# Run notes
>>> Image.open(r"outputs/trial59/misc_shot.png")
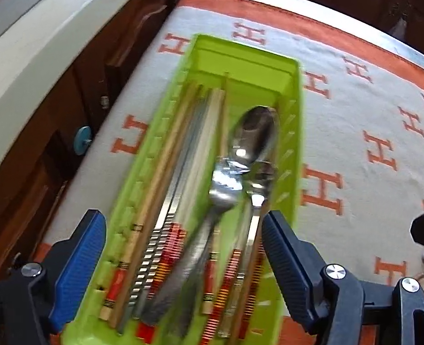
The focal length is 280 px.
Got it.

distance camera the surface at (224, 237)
21.2cm
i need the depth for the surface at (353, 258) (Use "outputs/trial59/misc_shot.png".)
21.9cm
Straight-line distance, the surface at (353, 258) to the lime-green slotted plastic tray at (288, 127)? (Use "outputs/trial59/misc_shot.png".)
13.4cm
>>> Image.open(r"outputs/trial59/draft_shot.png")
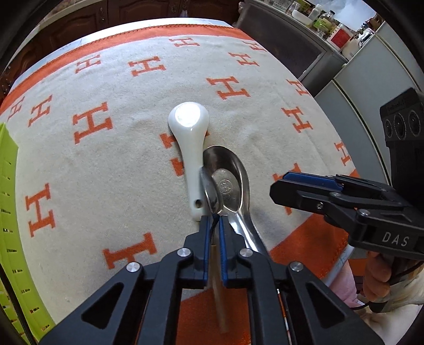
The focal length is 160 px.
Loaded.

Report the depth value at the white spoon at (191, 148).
13.4cm
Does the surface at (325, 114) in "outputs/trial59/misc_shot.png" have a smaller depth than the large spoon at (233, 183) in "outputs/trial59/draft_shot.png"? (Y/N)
N
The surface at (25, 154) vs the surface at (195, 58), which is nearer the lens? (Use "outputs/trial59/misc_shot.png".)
The surface at (25, 154)
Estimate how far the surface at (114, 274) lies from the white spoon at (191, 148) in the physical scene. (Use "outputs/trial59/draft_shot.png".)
12.4cm
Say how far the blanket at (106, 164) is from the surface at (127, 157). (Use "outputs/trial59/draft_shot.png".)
2.1cm
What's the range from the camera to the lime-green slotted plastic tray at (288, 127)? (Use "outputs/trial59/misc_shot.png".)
24.5cm
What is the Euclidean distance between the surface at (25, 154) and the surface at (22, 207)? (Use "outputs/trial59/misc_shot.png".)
5.8cm
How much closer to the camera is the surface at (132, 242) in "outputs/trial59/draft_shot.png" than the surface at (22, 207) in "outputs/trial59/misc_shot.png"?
11.3cm
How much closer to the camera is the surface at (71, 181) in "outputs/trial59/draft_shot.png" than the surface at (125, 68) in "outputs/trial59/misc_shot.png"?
26.7cm
